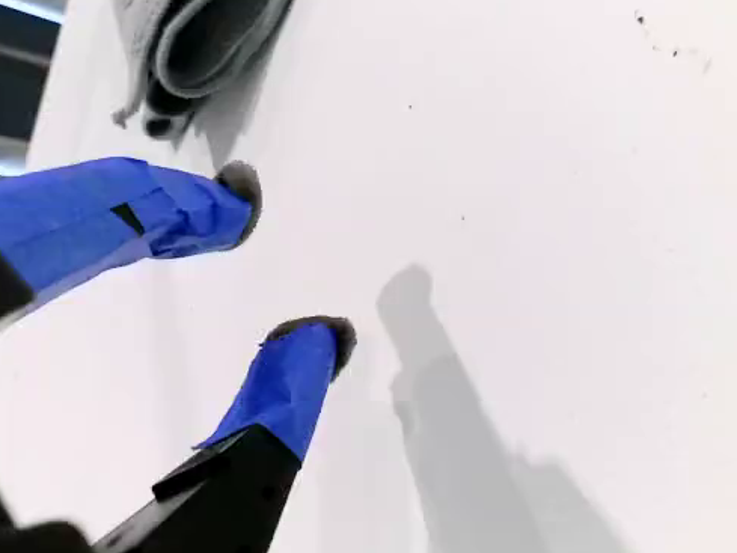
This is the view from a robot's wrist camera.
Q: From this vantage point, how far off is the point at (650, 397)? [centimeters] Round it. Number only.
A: 10
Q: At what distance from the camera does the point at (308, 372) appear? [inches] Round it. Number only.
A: 5
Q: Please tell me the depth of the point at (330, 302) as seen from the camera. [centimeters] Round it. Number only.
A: 16
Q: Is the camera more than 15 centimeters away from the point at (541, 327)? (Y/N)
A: N.
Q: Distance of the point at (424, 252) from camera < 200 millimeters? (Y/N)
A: Y.
